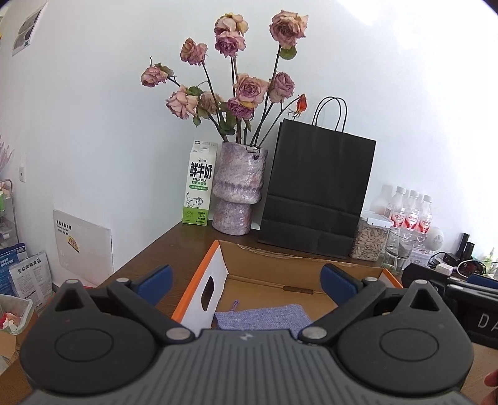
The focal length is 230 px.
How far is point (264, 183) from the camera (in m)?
0.639
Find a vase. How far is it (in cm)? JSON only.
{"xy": [237, 184], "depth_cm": 57.8}
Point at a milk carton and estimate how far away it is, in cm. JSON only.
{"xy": [203, 155], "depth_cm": 60.2}
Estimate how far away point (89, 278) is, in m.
0.901
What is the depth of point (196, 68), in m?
0.630
